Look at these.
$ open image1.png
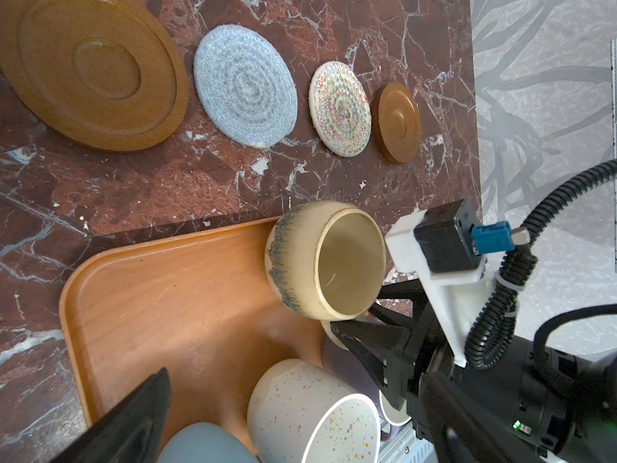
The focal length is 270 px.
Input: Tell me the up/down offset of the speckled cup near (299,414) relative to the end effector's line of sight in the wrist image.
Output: down: 11.5 cm
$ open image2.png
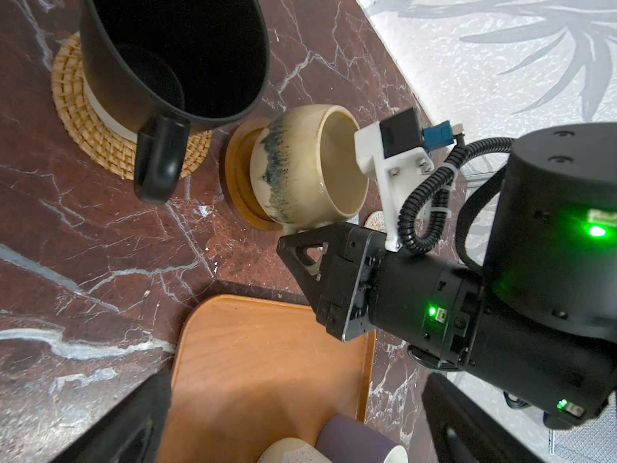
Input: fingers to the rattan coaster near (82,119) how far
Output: approximately 20.7 cm
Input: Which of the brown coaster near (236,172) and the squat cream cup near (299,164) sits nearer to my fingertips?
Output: the squat cream cup
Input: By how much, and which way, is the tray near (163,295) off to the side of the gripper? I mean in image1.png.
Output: left: 10.5 cm
